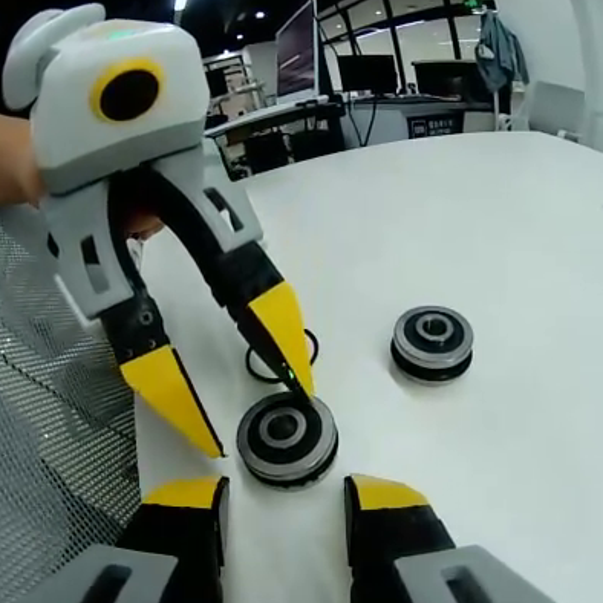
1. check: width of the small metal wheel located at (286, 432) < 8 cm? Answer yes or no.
Yes.
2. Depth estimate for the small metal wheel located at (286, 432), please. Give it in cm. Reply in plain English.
The distance from the camera to the small metal wheel located at (286, 432) is 12.4 cm.
